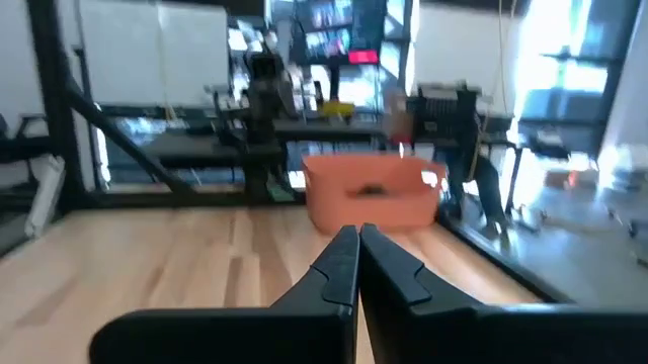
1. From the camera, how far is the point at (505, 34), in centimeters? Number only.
373.7
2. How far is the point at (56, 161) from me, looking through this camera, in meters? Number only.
0.607
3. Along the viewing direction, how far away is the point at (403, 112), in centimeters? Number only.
240.5
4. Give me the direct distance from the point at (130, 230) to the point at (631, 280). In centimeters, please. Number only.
283.7
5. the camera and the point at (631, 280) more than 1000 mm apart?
yes
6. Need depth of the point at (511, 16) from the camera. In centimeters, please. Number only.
370.9
